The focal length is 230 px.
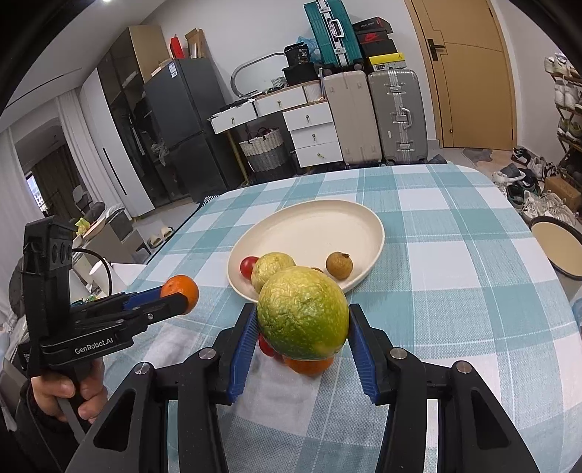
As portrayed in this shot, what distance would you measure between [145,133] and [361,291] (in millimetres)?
3126

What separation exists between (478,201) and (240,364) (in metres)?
0.424

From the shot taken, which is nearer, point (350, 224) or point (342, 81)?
point (350, 224)

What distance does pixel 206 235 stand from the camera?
1.559 feet

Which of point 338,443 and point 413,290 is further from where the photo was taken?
point 413,290

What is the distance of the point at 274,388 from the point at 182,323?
16.9 centimetres

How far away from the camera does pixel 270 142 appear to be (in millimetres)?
2023

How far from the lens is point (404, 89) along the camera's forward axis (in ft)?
4.315

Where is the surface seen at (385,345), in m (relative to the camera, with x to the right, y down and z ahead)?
(0.037, 0.043, 0.078)

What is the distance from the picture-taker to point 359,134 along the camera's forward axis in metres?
1.733

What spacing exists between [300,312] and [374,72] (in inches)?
74.13

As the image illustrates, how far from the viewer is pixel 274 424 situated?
0.463ft

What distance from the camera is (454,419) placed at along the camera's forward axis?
39 millimetres

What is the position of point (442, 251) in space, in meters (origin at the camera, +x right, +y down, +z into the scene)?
(0.188, 0.016, 0.238)

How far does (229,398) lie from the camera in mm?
59

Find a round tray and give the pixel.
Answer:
(559,250)

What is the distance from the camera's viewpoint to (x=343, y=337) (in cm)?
10.0

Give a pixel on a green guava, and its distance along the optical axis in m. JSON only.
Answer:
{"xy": [303, 313], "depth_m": 0.097}
